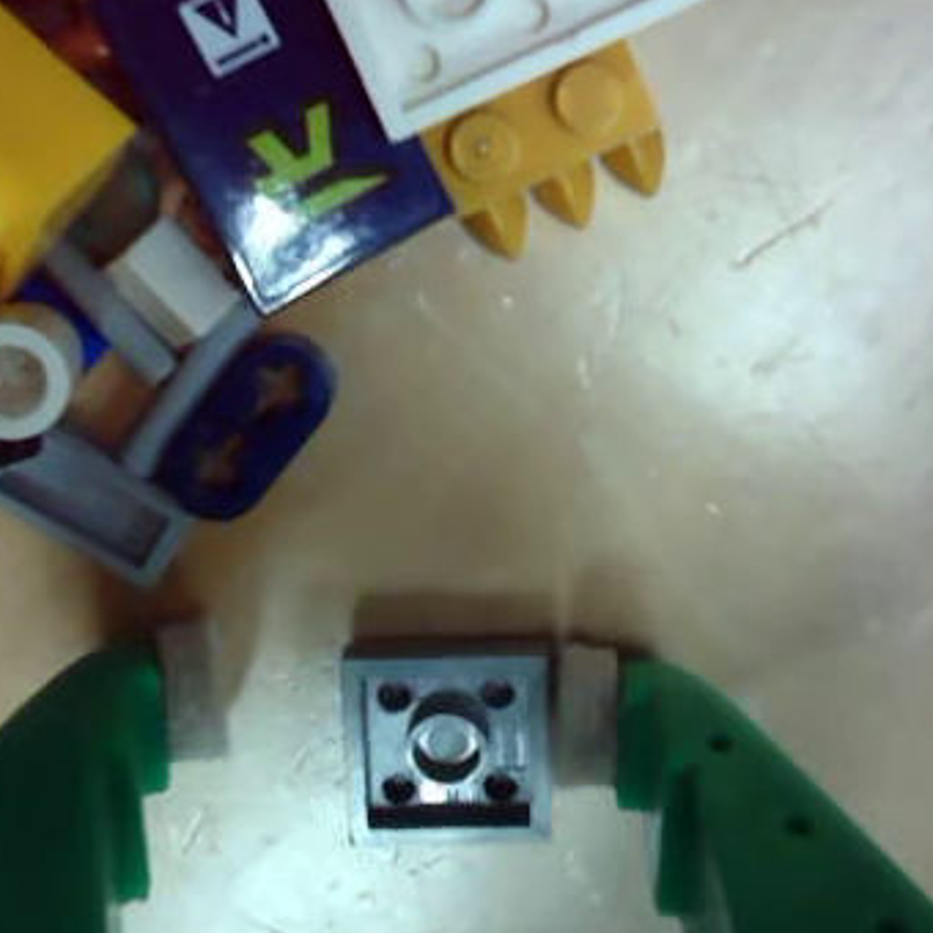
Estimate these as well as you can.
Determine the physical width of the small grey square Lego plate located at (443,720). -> 1.1 inches
